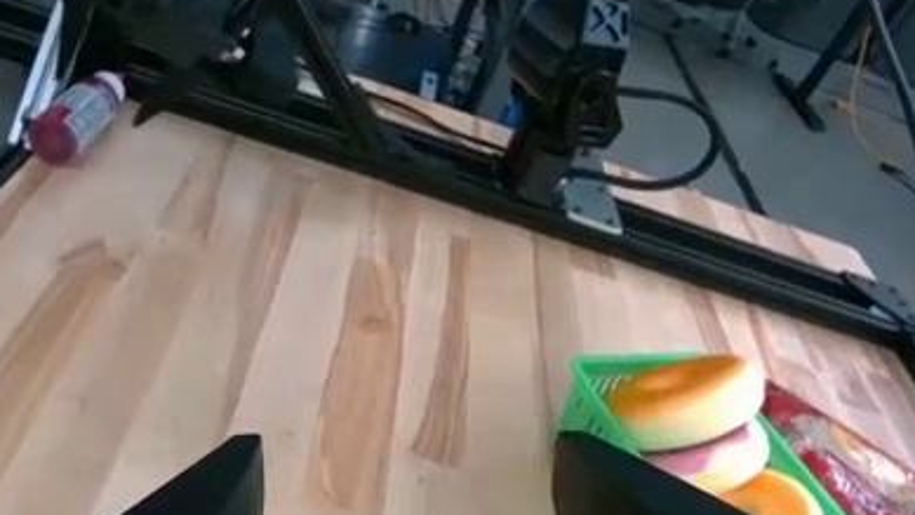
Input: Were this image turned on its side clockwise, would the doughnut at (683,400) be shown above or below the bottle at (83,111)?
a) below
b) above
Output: a)
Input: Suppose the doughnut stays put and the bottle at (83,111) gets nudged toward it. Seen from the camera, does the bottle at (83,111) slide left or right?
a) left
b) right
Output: b)
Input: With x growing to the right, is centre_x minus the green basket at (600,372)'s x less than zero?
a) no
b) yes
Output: b)
